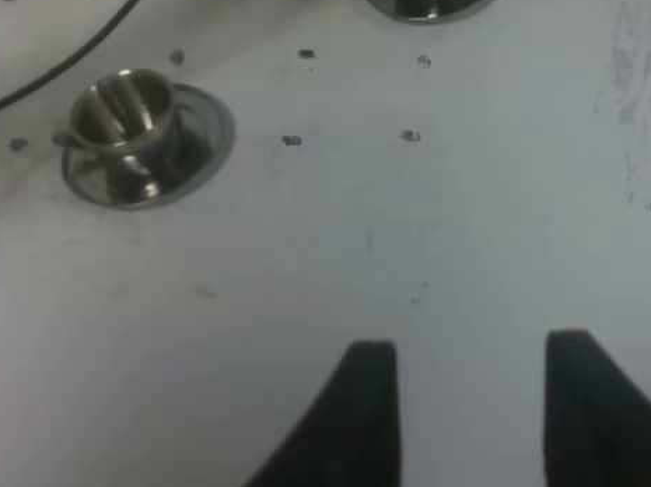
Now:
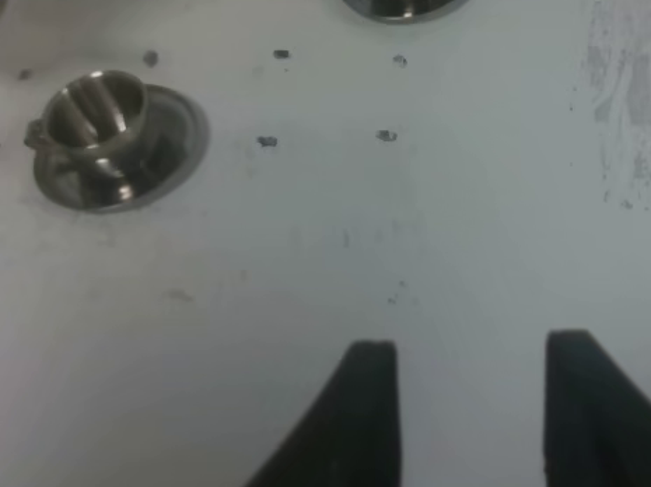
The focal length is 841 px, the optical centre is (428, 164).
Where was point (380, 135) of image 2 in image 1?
[403, 135]
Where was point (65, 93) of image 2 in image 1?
[93, 90]
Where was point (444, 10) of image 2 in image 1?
[469, 11]
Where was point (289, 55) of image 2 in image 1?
[313, 54]
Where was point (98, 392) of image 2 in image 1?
[123, 387]
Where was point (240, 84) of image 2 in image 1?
[264, 84]
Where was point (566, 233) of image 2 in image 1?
[589, 235]
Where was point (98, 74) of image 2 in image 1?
[126, 73]
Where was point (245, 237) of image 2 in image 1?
[269, 235]
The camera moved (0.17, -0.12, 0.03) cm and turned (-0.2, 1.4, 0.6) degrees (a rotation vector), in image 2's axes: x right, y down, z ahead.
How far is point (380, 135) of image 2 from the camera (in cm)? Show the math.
Match in image 1: (403, 135)
Lens distortion: small
With the camera's turn undone = (403, 135) rotated by (0.2, -1.4, -0.6) degrees = (382, 132)
Disparity in y = 132 - 135 = -3 px, too small to triangulate
Depth by eye ≈ 49.0 cm
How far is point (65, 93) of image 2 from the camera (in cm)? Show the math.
Match in image 1: (93, 90)
Lens distortion: small
With the camera's turn undone = (93, 90) rotated by (0.2, -1.4, -0.6) degrees = (68, 90)
Disparity in x = 68 - 65 = 3 px, too small to triangulate
Depth by eye ≈ 47.5 cm
